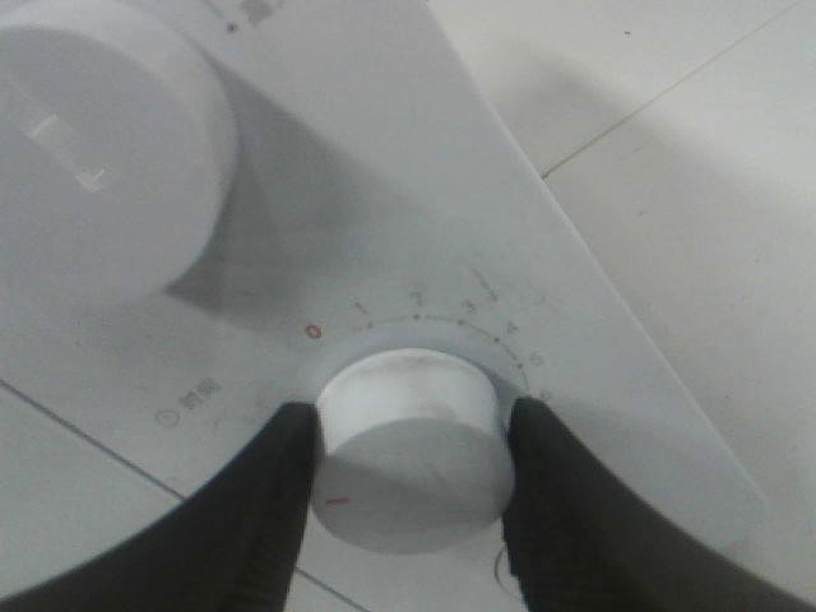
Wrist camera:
how far r the fingers from the printed scale at (421, 307)
28 mm
